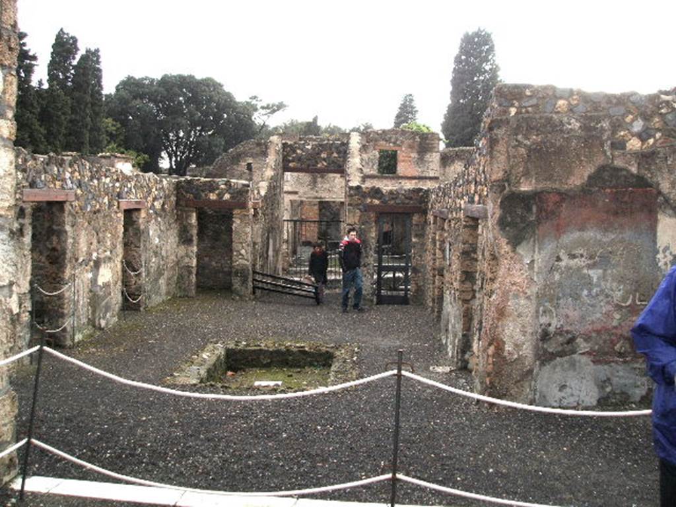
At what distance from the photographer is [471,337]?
26.7ft

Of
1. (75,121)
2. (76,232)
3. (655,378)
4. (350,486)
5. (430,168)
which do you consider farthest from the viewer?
(75,121)

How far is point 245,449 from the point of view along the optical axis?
201 inches

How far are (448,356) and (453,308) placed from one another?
0.68m

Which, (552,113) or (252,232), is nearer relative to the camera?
(552,113)

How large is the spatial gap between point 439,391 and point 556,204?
2.32 metres

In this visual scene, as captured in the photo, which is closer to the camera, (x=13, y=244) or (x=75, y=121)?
(x=13, y=244)

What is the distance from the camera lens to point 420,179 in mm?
25609

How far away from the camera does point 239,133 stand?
46625mm

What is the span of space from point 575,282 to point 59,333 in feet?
22.7

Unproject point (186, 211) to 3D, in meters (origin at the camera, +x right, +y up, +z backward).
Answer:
(-3.49, 0.96, -14.41)

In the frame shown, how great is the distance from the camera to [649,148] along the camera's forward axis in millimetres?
5910

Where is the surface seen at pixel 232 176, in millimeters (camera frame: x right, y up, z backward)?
(-4200, 3068, -24984)

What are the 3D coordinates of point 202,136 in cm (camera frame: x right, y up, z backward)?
(-966, 834, -4481)

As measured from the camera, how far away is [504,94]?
19.9 feet

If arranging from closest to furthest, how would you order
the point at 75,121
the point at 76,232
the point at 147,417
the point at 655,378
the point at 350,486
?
the point at 655,378 → the point at 350,486 → the point at 147,417 → the point at 76,232 → the point at 75,121

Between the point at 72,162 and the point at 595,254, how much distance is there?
7097mm

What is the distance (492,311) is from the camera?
6086mm

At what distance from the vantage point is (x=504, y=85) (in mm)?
6070

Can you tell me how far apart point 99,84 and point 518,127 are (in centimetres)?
3507

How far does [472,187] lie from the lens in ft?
24.9

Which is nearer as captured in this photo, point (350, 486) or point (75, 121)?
point (350, 486)

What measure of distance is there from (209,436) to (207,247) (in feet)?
34.3
